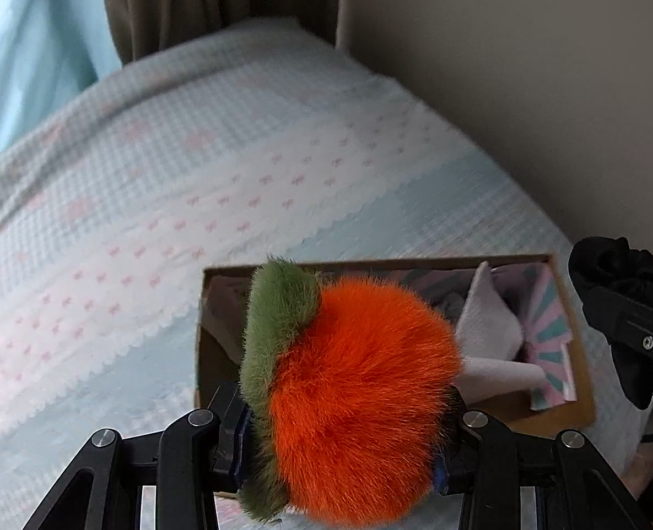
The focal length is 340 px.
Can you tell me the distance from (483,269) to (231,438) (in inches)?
9.79

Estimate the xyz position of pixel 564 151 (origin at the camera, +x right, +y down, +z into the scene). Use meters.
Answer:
(0.408, -0.201, 0.459)

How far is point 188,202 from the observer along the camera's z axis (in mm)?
401

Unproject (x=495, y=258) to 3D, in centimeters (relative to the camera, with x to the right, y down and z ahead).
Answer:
(14.5, -0.6, 26.9)

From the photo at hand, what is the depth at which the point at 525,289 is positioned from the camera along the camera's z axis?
1.014 ft

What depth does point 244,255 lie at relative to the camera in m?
0.373

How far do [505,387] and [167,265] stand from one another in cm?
36.9

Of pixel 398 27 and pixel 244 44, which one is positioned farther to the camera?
pixel 398 27

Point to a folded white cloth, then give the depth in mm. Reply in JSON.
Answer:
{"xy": [487, 329], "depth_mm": 259}

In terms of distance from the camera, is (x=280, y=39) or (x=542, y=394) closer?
(x=542, y=394)

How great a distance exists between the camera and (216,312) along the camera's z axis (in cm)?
26.2

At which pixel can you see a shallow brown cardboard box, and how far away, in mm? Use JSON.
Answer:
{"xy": [578, 367], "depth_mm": 227}

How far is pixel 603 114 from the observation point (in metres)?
0.360

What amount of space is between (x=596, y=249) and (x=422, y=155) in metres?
0.386

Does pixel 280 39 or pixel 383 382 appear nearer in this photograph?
pixel 383 382

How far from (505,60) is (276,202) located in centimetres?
47.3

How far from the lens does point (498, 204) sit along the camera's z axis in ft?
1.422

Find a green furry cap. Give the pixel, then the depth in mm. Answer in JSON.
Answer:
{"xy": [276, 322], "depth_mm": 75}

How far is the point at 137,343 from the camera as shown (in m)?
0.321

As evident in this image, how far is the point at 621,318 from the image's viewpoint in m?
0.093
